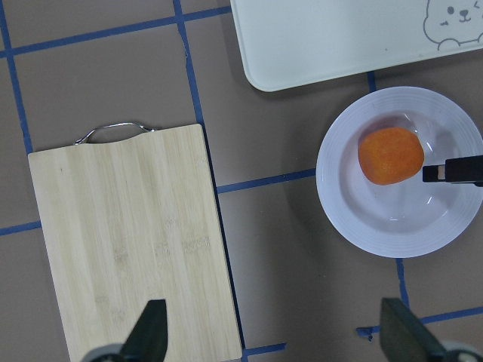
what's the in-plane offset to the orange from the tool tip's line
I need it in centimeters.
right by 16.1 cm, then up by 6.2 cm

